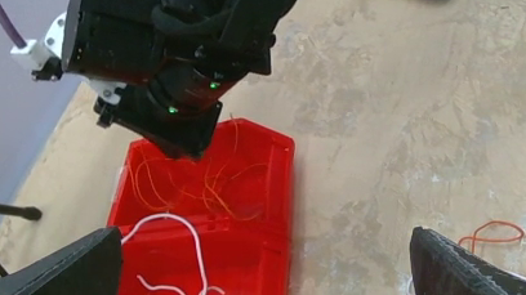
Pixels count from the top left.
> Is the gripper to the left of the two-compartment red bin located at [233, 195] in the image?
No.
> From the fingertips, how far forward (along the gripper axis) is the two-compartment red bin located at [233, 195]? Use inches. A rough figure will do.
Approximately 11 in.
